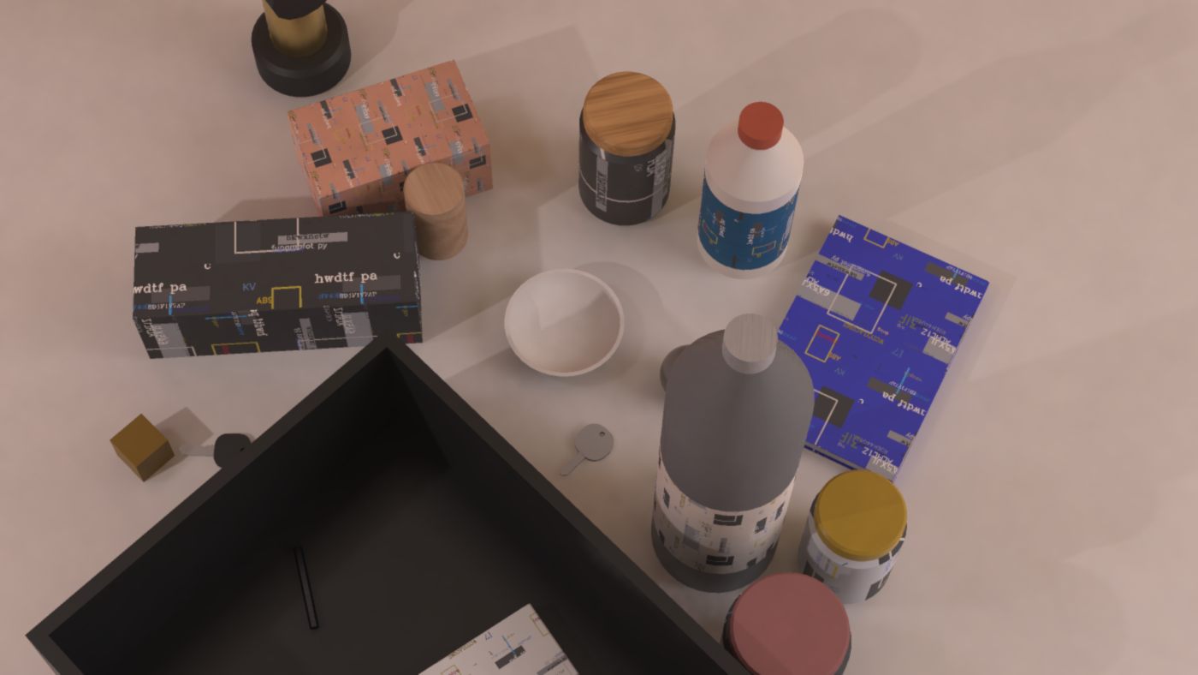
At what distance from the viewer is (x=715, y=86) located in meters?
1.58

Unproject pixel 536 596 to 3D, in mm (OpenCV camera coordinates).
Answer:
(-43, 176, 1399)

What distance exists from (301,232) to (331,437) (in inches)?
6.14

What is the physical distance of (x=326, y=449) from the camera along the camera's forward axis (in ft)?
4.57

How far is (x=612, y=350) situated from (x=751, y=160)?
0.572ft

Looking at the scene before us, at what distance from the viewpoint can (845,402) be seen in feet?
4.77

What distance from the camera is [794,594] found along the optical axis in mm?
1295

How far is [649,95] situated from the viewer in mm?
1442

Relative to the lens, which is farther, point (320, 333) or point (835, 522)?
point (320, 333)

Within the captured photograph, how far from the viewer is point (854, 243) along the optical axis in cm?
150.9

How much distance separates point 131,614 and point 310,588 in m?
0.12

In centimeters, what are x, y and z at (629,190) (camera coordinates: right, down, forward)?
(2.2, -10.5, 147.3)

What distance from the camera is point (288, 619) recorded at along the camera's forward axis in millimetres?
1389

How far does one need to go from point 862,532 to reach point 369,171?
437 mm

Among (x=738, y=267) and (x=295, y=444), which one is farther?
(x=738, y=267)

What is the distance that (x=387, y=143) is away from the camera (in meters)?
1.48

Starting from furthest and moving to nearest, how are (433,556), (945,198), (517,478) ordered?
(945,198)
(433,556)
(517,478)
